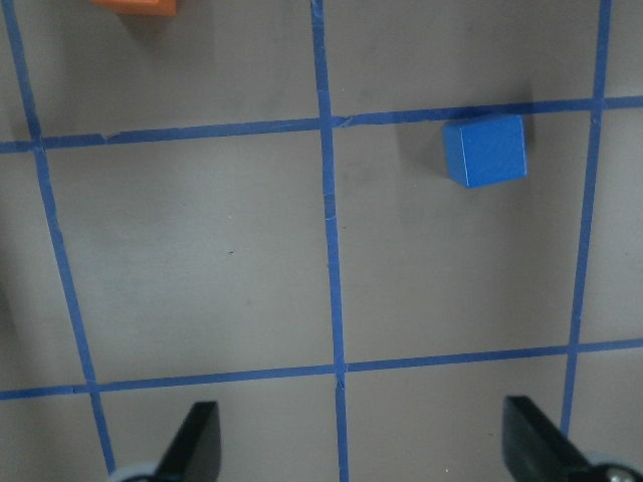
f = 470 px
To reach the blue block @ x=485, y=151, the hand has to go right.
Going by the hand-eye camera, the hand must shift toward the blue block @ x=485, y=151 up.
